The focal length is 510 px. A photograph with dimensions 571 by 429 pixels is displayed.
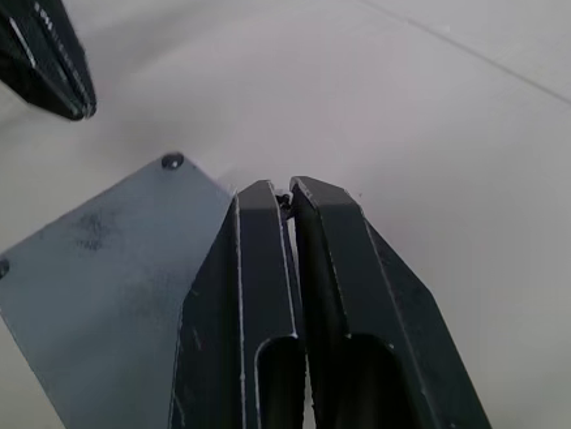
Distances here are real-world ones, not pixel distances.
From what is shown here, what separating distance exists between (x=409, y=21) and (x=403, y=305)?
0.899 feet

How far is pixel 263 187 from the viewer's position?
0.10 m

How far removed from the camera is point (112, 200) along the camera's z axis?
13.6 centimetres

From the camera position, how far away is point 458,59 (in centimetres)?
27.9

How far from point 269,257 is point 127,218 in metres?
0.07

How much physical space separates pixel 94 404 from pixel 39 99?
84 mm

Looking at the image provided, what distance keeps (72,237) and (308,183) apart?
0.07 meters

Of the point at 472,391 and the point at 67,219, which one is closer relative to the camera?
the point at 472,391

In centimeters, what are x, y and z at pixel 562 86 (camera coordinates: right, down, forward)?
(13.9, -6.5, 26.5)

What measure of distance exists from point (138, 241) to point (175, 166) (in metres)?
0.03

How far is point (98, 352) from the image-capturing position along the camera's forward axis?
106 mm

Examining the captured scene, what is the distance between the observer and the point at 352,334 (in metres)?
0.06

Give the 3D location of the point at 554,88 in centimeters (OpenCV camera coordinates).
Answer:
(13.5, -6.4, 26.4)

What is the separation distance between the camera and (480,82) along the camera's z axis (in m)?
0.27

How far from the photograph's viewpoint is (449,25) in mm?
301

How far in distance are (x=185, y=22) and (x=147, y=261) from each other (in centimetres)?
21.6

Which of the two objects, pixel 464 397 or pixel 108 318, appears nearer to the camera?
pixel 464 397

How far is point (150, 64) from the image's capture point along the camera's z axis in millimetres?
264

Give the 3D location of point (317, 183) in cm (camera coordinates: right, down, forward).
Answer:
(0.6, -0.6, 9.5)

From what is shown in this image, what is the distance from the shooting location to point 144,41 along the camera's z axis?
0.28 metres
